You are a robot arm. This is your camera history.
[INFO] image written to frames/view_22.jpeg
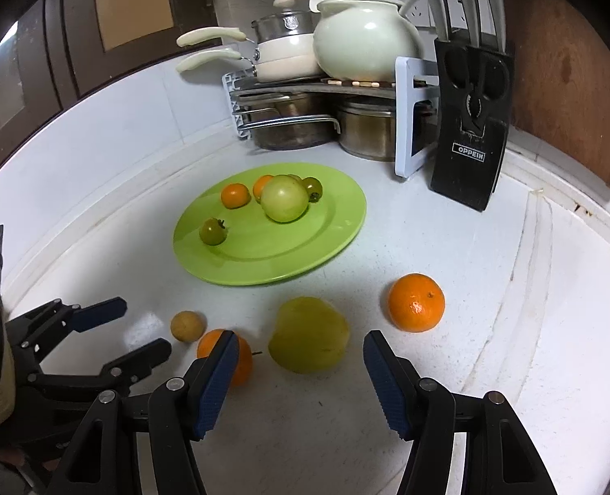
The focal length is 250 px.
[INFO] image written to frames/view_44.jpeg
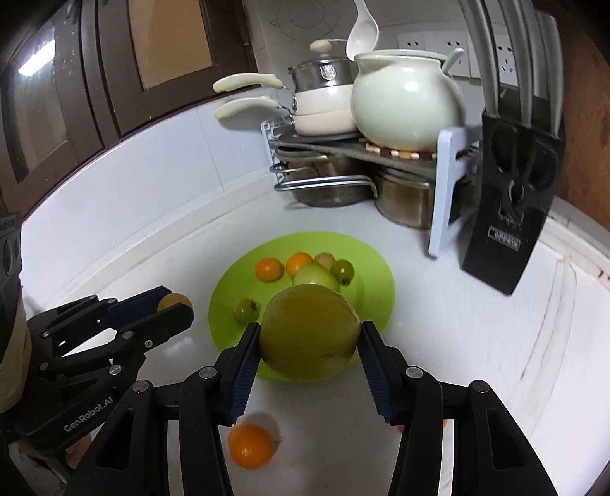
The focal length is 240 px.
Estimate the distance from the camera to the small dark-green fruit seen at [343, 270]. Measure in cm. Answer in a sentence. The range from the camera to the small dark-green fruit seen at [343, 270] is 26.7 centimeters.
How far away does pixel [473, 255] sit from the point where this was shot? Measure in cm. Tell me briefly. The distance between the lens and pixel [473, 255] is 23.6 centimeters.
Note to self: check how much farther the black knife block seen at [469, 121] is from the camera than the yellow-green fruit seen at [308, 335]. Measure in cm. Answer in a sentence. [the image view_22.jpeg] The depth gap between the yellow-green fruit seen at [308, 335] and the farther black knife block seen at [469, 121] is 7.9 centimeters.
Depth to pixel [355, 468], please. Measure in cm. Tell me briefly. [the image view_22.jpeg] Pixel [355, 468] sits 10.2 centimeters from the camera.
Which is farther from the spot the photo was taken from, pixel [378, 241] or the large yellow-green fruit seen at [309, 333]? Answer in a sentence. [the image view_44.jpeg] Between pixel [378, 241] and the large yellow-green fruit seen at [309, 333], the one lying at greater depth is pixel [378, 241].
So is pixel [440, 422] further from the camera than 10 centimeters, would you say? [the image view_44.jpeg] no
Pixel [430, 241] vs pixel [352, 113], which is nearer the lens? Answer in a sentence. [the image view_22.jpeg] Comparing pixel [430, 241] with pixel [352, 113], the nearer to the camera is pixel [430, 241].
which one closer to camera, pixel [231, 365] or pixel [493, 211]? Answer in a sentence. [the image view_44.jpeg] Out of pixel [231, 365] and pixel [493, 211], closest to the camera is pixel [231, 365].
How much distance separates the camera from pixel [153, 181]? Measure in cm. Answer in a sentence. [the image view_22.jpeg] From where the picture was taken, pixel [153, 181] is about 44.1 centimeters away.
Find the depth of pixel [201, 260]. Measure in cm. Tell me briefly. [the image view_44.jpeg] From the lens, pixel [201, 260] is about 39.0 centimeters away.
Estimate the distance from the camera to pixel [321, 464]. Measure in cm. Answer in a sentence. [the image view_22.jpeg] The distance between the camera and pixel [321, 464] comes out to 10.7 centimeters.
